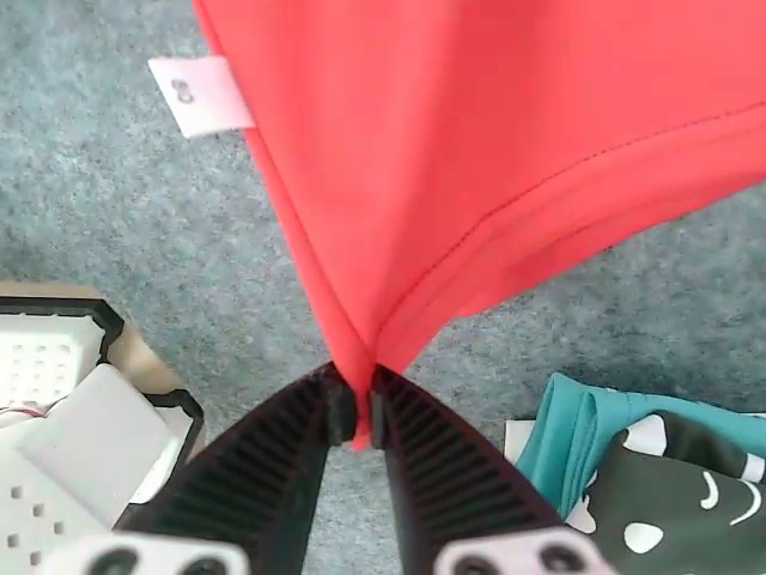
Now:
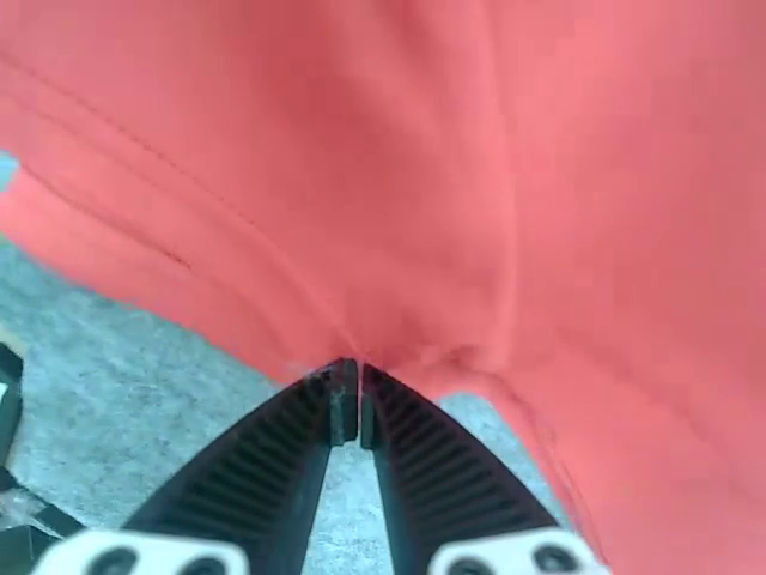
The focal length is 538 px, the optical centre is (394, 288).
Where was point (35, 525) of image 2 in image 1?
out of view
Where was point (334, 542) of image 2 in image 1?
[61, 149]
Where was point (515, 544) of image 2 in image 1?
on the gripper
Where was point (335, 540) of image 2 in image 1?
[61, 147]
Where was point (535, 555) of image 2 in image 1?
on the gripper
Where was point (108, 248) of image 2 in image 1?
out of view
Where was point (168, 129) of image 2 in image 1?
out of view
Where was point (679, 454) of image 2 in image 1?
out of view
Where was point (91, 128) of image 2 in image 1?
out of view
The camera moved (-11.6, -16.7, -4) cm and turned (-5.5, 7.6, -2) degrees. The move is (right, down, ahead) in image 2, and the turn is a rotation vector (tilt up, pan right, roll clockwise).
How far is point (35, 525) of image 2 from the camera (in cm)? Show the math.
In image 1: out of view, so can't triangulate
Estimated depth ≈ 19.8 cm
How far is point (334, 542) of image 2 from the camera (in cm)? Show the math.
In image 1: (61, 149)
Lens distortion: small
Without the rotation = (61, 149) rotated by (5.5, -7.6, 2) degrees = (-54, 60)
Disparity in y = 60 - 542 = -482 px
Pixels from centre = 60 - 288 = -228 px
Depth = (focal length × move down - pixels from centre × move ahead) / disparity = (538 × (-16.7) - (-228) × (-4)) / (-482) = (-8984.6 - 912) / (-482) = -9896.6 / (-482) = 20.5 cm
